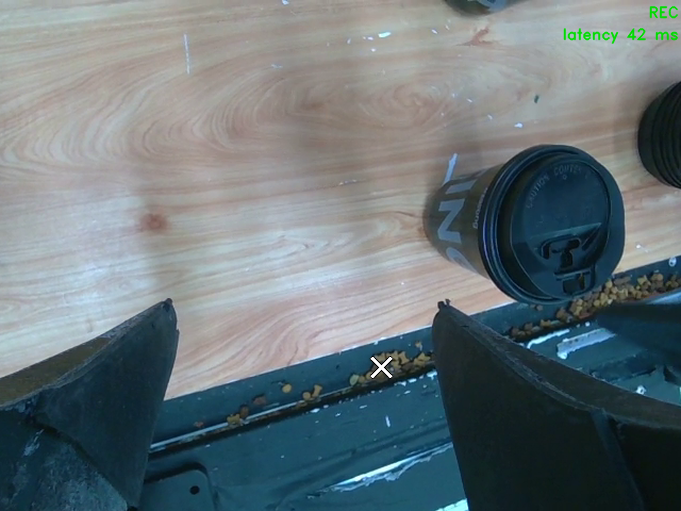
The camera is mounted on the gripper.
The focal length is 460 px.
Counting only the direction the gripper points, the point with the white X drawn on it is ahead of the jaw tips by 3.3 inches.
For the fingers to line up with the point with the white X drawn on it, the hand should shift 2.3 inches to the right.
